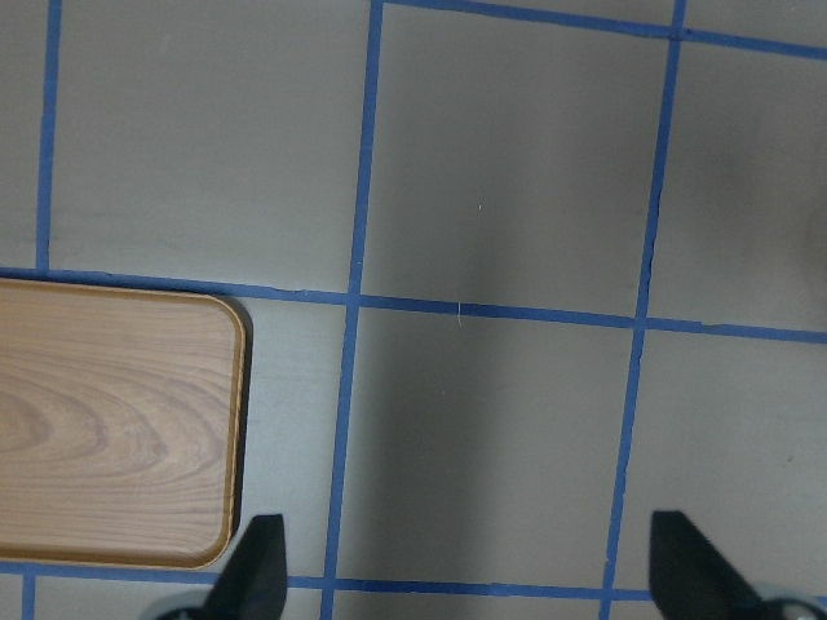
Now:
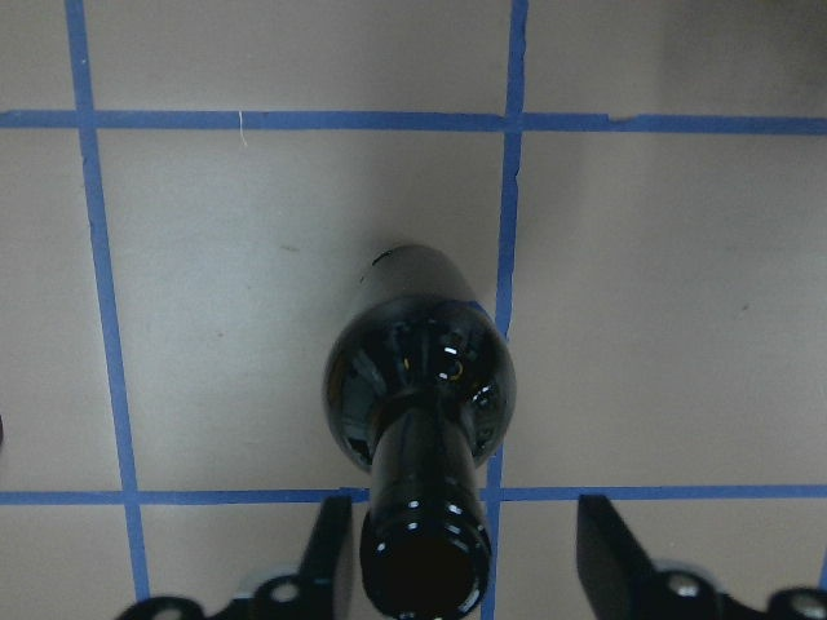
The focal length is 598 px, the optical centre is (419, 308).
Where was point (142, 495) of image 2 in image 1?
[337, 581]
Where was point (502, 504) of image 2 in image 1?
[612, 603]
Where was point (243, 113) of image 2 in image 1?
[461, 304]
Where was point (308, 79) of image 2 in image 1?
[507, 286]
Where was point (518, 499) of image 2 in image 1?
[625, 599]
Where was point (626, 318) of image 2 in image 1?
[708, 462]
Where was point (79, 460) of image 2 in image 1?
[294, 550]
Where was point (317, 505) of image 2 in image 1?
[471, 597]
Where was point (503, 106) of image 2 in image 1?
[633, 312]
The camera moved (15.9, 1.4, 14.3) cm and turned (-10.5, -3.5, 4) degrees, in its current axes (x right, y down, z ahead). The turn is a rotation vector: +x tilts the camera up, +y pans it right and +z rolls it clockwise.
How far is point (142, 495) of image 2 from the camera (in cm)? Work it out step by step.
Same point in image 1: (337, 581)
Lens distortion: small
With the camera's turn undone = (337, 581) rotated by (10.5, 3.5, -4) degrees = (392, 460)
Shift in x = 392 - 142 = 250 px
Pixels from centre = 392 - 419 = -27 px
Depth = (focal length × move right - pixels from centre × move ahead) / shift = (598 × 15.9 - (-27) × 14.3) / 250 = (9508.2 - (-386.1)) / 250 = 9894.3 / 250 = 39.6 cm
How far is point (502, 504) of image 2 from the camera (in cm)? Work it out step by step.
Same point in image 1: (612, 603)
Lens distortion: small
With the camera's turn undone = (612, 603) rotated by (10.5, 3.5, -4) degrees = (654, 467)
Shift in x = 654 - 502 = 152 px
Pixels from centre = 654 - 419 = 235 px
Depth = (focal length × move right - pixels from centre × move ahead) / shift = (598 × 15.9 - 235 × 14.3) / 152 = (9508.2 - 3360.5) / 152 = 6147.7 / 152 = 40.4 cm
